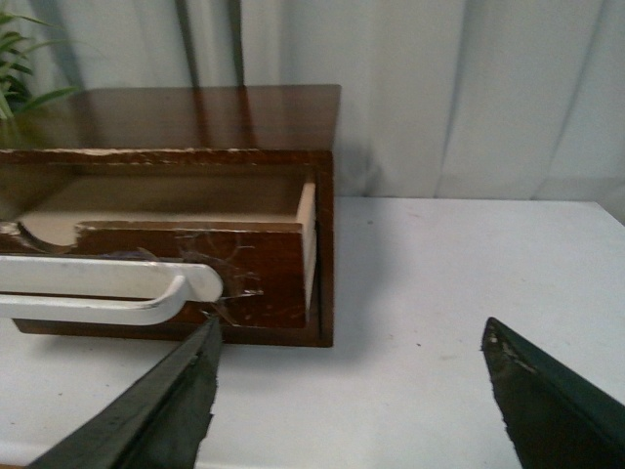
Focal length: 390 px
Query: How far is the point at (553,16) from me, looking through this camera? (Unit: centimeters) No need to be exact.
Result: From where the picture was taken, the point at (553,16) is about 50 cm away.
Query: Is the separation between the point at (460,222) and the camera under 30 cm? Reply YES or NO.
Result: NO
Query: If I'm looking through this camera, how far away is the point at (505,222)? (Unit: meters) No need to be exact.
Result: Measured from the camera, the point at (505,222) is 0.61 m away.
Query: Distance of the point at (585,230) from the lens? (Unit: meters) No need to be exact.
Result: The estimated depth of the point at (585,230) from the camera is 0.59 m.
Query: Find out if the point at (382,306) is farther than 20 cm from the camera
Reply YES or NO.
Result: YES
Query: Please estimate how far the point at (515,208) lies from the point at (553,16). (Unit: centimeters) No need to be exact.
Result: The distance from the point at (515,208) to the point at (553,16) is 28 cm.
